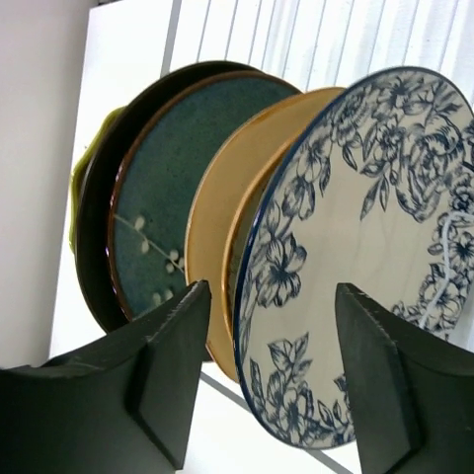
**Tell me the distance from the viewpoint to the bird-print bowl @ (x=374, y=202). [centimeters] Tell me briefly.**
Its depth is about 21.4 centimeters.

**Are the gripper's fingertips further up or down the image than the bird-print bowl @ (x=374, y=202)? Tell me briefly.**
In the image, the gripper's fingertips appear further down.

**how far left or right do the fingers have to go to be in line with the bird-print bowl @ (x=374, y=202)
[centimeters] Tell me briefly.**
Estimate: 5.6 centimeters right.

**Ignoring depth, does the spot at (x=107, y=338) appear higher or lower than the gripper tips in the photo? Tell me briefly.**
In the photo, the spot at (x=107, y=338) appears lower than the gripper tips.

